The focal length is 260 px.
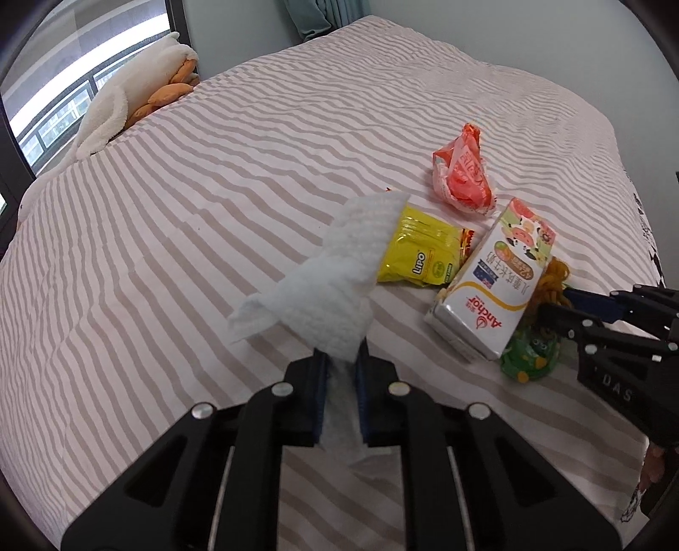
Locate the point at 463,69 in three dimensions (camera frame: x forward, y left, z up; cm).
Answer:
(52.4, -36.2, 61.1)

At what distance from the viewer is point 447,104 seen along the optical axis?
0.375m

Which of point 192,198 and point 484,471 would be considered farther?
point 192,198

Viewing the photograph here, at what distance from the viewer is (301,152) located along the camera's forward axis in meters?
0.278

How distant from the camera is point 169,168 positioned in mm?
290

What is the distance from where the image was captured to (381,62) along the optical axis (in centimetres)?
52.5

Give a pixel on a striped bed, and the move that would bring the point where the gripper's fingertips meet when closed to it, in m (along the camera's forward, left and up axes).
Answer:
[212,191], offset (0.117, 0.138, 0.126)

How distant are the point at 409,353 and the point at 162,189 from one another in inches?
13.15

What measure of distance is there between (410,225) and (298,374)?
12.3cm

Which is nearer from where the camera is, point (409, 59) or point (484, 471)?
point (484, 471)

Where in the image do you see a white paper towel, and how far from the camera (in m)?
[335, 280], 0.108 m

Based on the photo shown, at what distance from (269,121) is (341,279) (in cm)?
33.9

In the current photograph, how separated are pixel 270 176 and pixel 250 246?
9.3 centimetres

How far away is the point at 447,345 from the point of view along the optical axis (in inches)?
6.28

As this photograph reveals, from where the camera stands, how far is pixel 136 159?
312mm

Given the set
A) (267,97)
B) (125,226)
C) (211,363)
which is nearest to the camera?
(211,363)

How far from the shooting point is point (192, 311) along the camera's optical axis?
0.580 feet

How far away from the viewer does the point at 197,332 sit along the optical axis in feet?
0.550

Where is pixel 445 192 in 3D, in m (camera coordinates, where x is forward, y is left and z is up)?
(0.205, -0.090, 0.072)
